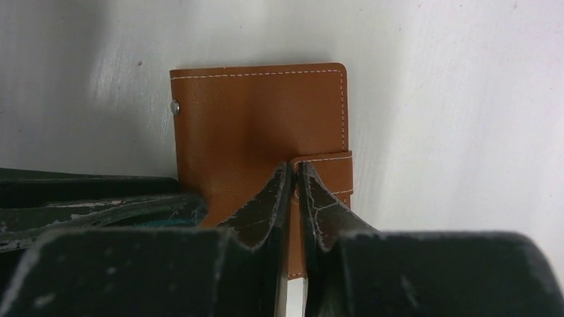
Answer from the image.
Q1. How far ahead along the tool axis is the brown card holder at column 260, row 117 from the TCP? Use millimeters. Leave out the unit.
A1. 19

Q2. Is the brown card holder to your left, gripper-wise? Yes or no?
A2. yes

